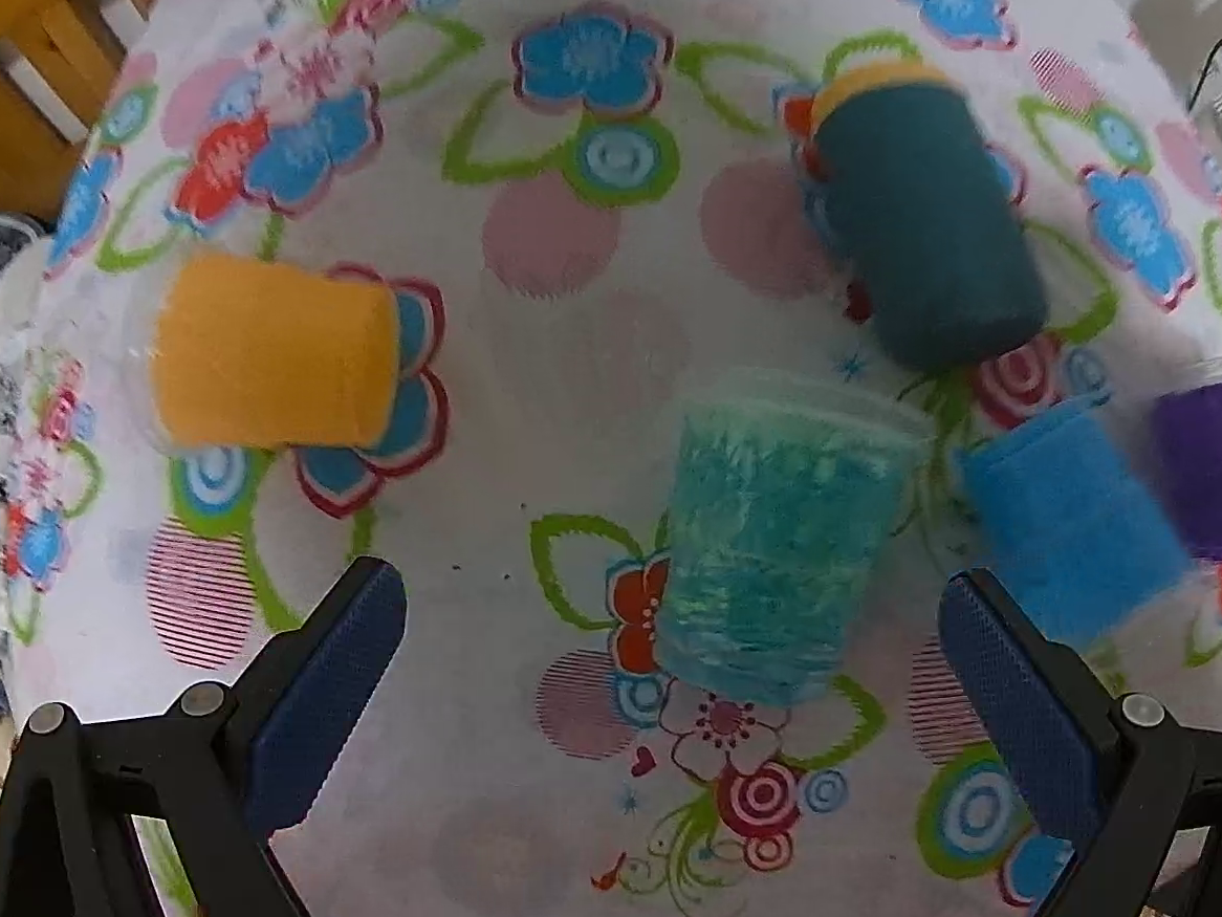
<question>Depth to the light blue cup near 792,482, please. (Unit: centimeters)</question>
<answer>15.3</answer>
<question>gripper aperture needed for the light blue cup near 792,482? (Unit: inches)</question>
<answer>2.2</answer>
